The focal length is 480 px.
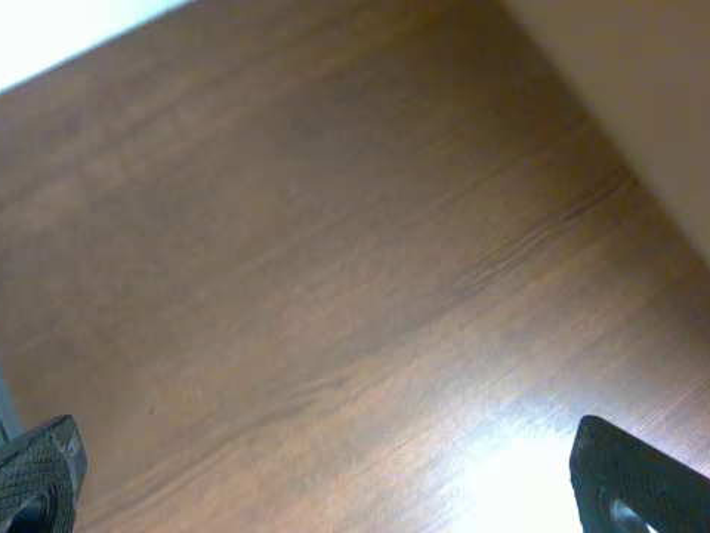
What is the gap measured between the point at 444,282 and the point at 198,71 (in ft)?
1.07

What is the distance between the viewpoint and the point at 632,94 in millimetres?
477

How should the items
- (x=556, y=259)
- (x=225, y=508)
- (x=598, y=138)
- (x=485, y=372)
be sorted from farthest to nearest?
(x=598, y=138)
(x=556, y=259)
(x=485, y=372)
(x=225, y=508)

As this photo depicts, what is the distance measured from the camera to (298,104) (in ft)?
1.61

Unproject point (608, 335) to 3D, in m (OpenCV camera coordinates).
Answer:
(0.245, 0.067, 0.476)

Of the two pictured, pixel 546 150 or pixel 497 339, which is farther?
pixel 546 150

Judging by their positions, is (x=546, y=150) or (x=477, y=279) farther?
(x=546, y=150)

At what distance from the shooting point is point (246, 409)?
0.42 meters

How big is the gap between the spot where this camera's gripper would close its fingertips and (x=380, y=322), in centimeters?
35.9

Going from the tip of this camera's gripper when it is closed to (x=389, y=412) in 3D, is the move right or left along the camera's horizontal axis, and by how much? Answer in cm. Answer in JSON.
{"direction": "right", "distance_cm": 3.6}

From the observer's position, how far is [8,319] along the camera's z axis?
0.41m

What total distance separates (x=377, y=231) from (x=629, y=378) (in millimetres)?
278

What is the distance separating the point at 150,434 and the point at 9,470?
377 millimetres

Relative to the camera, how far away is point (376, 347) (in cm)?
44.7

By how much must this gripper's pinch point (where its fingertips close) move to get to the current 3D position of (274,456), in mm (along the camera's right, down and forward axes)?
(-66, 131, 321)

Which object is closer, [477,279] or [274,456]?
[274,456]

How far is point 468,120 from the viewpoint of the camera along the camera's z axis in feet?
1.67

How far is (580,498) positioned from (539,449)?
0.39 meters

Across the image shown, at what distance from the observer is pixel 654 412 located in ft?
1.53

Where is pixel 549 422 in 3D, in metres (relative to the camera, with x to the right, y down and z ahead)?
(0.179, 0.144, 0.452)

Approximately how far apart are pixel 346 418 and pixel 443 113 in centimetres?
32.1

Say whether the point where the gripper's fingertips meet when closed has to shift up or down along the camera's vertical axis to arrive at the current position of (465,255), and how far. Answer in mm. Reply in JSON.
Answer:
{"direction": "up", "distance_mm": 45}

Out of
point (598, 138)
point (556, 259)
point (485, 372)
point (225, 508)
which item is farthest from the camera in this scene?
point (598, 138)

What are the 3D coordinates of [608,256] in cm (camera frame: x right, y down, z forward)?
(25.4, -1.0, 49.4)

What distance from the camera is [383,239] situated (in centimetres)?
47.0

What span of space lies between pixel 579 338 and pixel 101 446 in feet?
1.47

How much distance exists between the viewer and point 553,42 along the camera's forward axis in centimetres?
52.1
